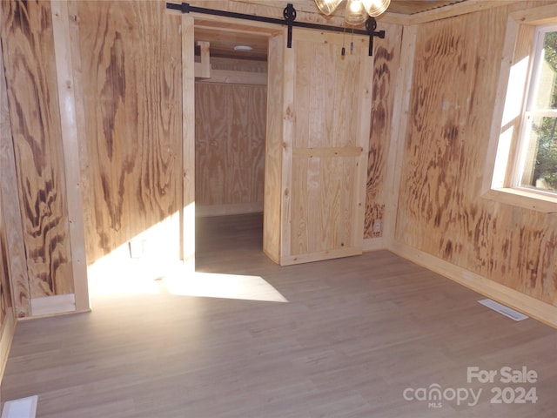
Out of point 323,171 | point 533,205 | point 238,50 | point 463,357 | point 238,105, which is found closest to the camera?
point 463,357

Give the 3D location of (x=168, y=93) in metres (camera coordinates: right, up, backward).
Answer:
(-0.87, 0.91, -3.23)

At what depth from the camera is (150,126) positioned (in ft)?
10.6

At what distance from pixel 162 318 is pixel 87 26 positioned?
6.99 ft

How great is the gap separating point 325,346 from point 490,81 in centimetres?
240

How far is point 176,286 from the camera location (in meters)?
3.35

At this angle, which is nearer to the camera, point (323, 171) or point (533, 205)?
point (533, 205)

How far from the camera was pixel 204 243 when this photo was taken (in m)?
4.47

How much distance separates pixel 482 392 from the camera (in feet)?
7.10

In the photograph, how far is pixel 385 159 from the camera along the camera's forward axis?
4.20 meters

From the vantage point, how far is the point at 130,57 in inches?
121

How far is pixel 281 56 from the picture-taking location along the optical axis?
140 inches

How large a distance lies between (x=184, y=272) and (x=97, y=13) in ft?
6.96

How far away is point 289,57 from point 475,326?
255cm

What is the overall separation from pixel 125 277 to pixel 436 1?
3462 millimetres

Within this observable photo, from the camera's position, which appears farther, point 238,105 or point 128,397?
point 238,105

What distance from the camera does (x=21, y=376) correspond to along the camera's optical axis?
2180mm

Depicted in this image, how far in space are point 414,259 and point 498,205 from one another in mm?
1075

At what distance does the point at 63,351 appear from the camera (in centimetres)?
241

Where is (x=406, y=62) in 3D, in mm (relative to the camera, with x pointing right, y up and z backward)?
(1249, 1427, -3982)

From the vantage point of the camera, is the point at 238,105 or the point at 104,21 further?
the point at 238,105

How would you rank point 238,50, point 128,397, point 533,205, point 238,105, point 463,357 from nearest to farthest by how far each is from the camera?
1. point 128,397
2. point 463,357
3. point 533,205
4. point 238,50
5. point 238,105

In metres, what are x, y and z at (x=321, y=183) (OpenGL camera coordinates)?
(0.41, 0.24, -3.89)
